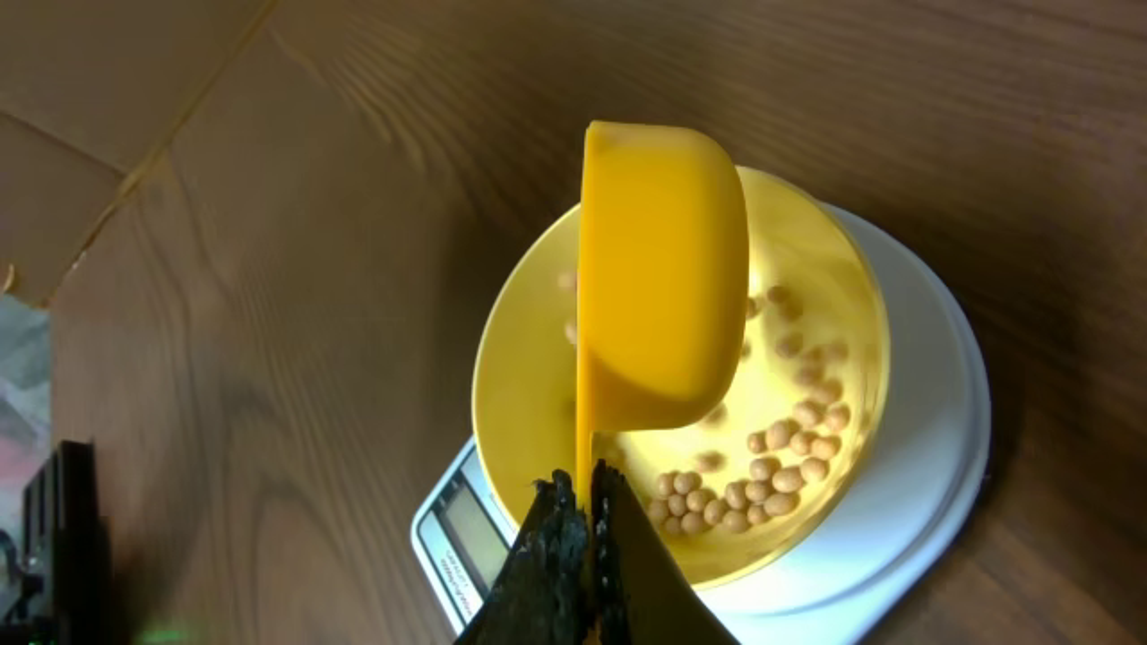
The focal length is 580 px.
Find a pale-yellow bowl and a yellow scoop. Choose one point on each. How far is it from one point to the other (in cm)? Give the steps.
Pale-yellow bowl: at (807, 258), depth ≈ 15.4 cm
Yellow scoop: at (664, 248), depth ≈ 9.8 cm
Gap in the image plane ≈ 4.7 cm
Depth gap = 15.4 - 9.8 = 5.6 cm
Total distance = sqrt(gap in the image plane^2 + depth gap^2) = sqrt(4.7^2 + 5.6^2) = 7.3 cm
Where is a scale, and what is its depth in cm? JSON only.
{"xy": [818, 597], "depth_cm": 15.9}
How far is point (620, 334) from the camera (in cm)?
9.6
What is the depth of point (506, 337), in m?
0.195
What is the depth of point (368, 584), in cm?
29.0
